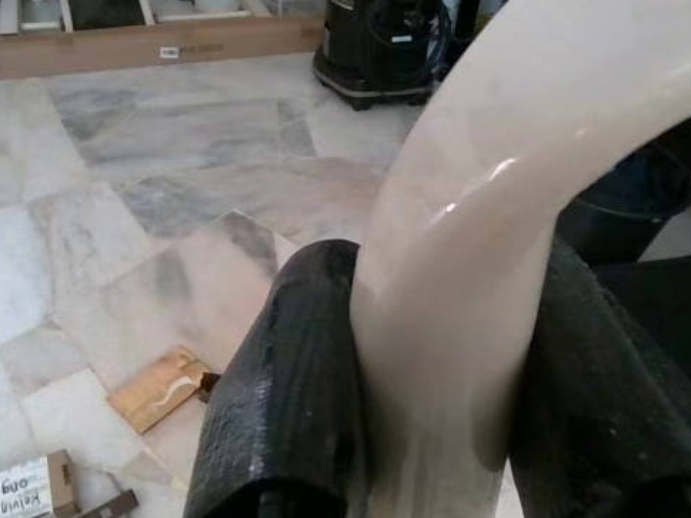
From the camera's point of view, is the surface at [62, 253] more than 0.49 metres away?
Yes.

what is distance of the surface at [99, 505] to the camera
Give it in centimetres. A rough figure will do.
74 centimetres.

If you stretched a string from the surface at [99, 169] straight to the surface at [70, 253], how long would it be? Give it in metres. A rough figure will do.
0.26 metres.

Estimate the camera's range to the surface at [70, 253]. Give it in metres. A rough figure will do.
1.07 metres.

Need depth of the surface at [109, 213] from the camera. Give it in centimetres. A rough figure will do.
115 centimetres.

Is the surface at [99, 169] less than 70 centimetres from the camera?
No.

